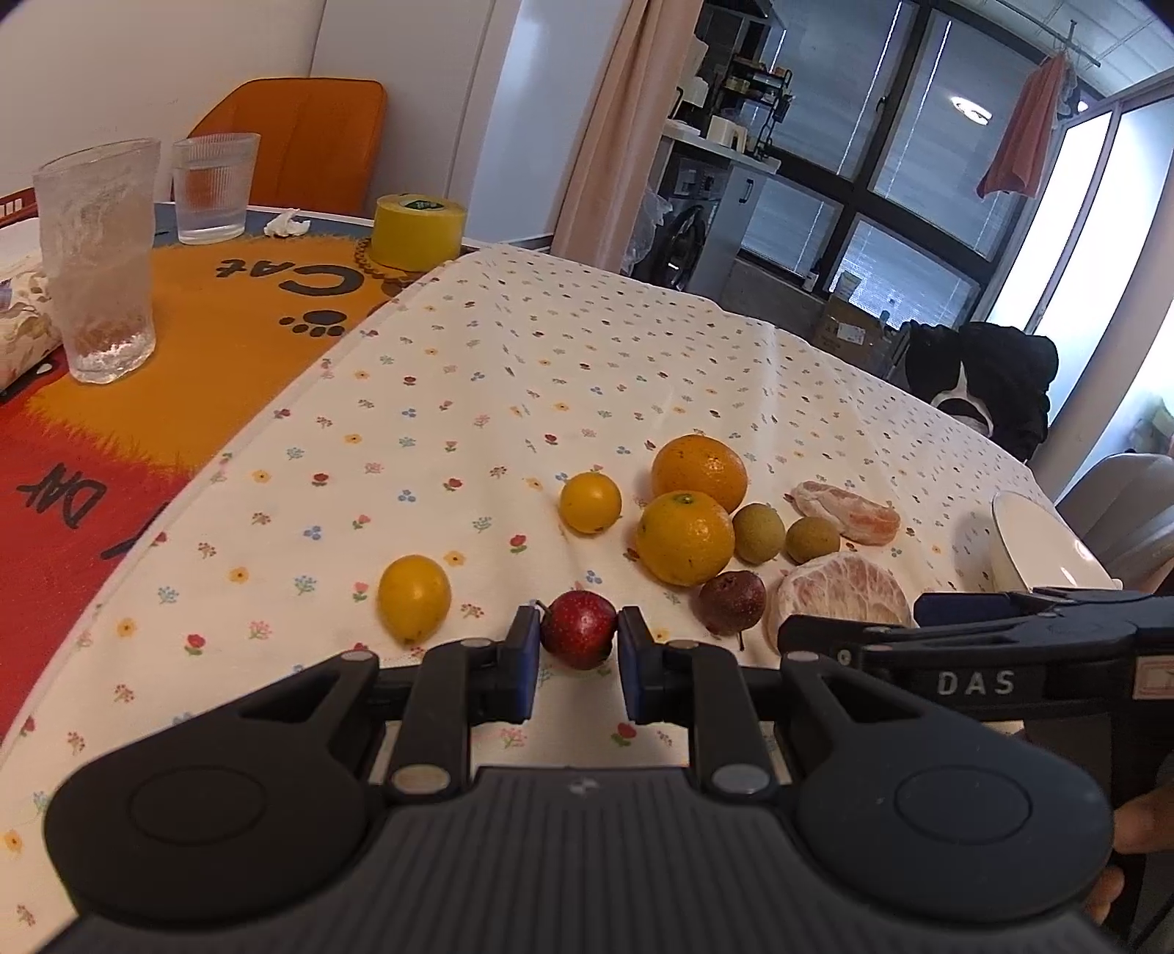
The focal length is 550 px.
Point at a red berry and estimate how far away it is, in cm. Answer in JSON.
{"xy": [580, 628], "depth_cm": 14.5}
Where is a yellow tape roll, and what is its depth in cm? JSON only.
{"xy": [417, 232], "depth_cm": 39.0}
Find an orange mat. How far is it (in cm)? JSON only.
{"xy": [221, 316], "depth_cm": 28.8}
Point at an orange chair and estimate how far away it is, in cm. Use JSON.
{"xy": [309, 140], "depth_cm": 76.4}
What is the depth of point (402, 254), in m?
0.398
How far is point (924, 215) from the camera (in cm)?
207.0
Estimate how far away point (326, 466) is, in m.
0.212
